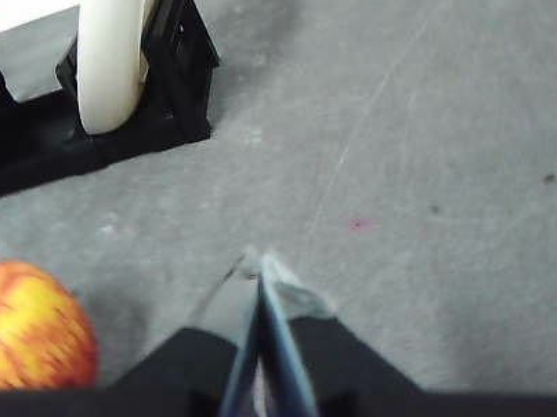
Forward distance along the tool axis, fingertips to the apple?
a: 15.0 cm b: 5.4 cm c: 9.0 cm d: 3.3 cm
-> c
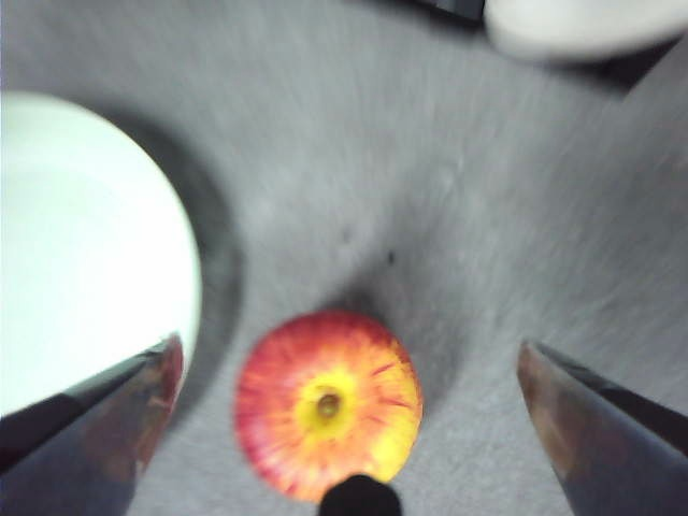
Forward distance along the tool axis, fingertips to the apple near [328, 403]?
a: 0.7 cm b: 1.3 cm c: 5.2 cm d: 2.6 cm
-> d
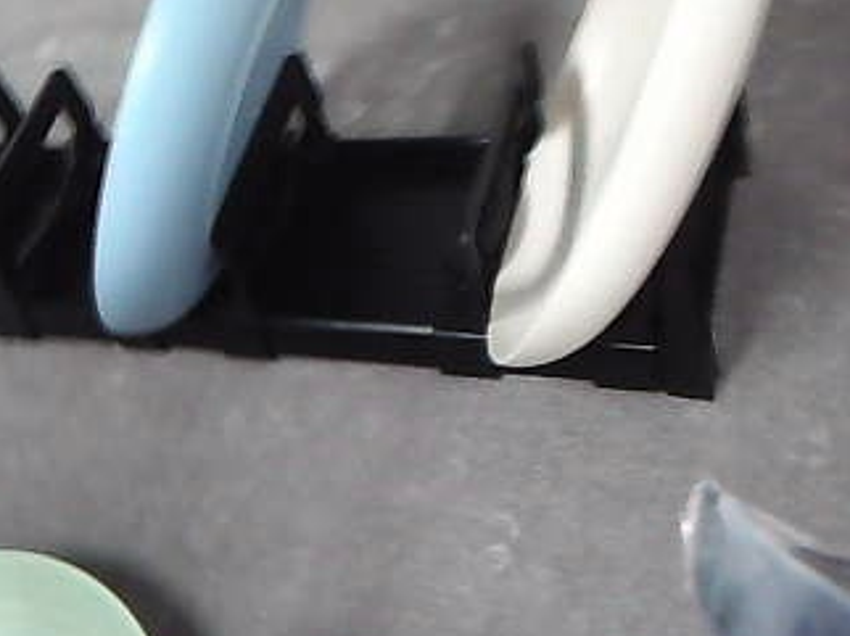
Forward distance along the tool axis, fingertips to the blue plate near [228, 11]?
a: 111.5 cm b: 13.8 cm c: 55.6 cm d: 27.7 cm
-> d
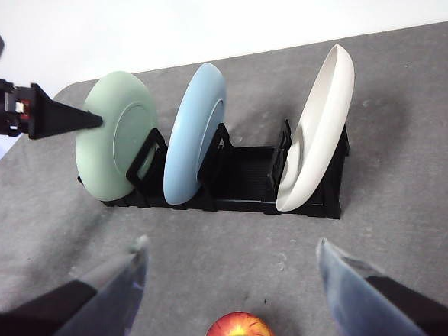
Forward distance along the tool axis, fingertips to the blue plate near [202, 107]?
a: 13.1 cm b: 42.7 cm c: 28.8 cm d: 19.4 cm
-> c
